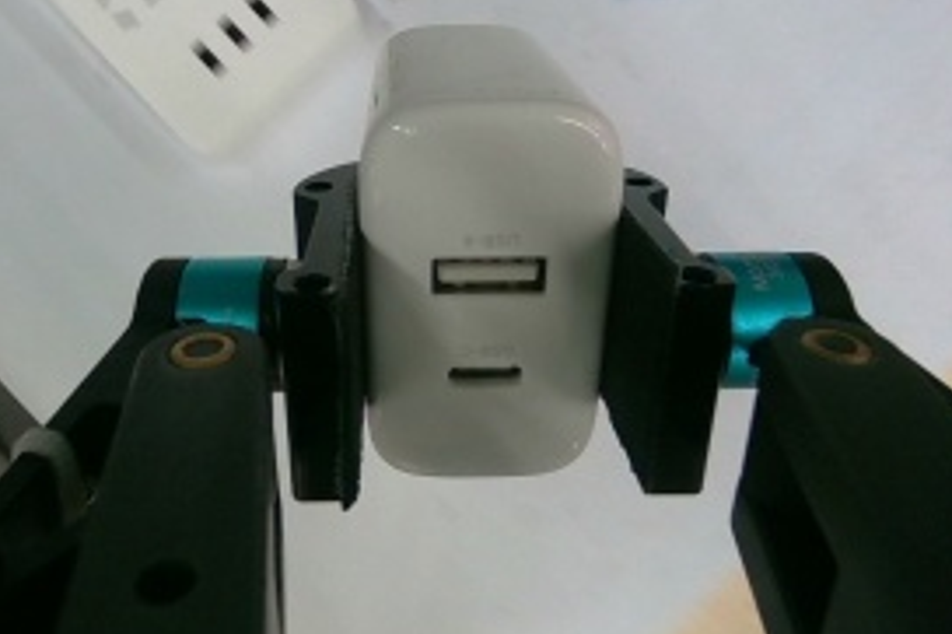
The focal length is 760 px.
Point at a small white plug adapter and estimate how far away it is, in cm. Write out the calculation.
Pixel: (488, 169)
Edge pixels: (365, 250), (610, 250)
Size in the image = 610 - 365 = 245 px
True size ≈ 3.1 cm
Depth = focal length · true size / size in the image = 760 · 3.1 / 245 = 9.6 cm
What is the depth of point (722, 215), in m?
0.33
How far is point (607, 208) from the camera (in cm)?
9.5
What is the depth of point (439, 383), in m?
0.10
